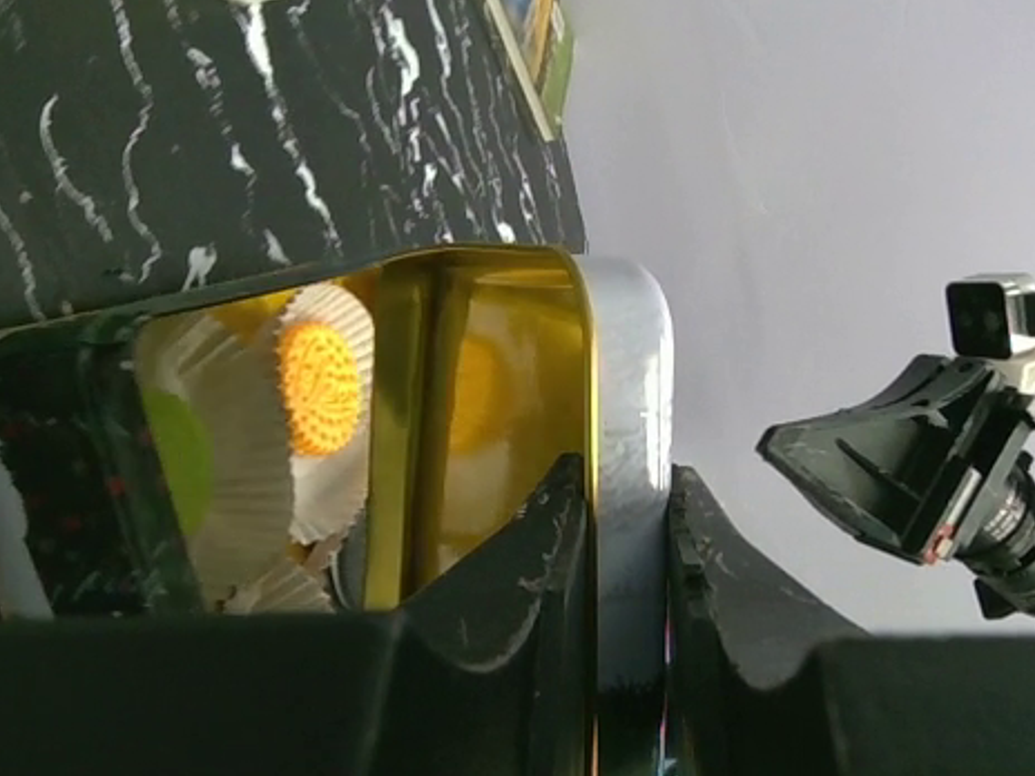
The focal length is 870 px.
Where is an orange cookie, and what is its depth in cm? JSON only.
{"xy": [313, 351], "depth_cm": 31.0}
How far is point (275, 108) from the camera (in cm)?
33.1
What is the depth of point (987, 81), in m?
0.686
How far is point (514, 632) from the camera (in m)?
0.074
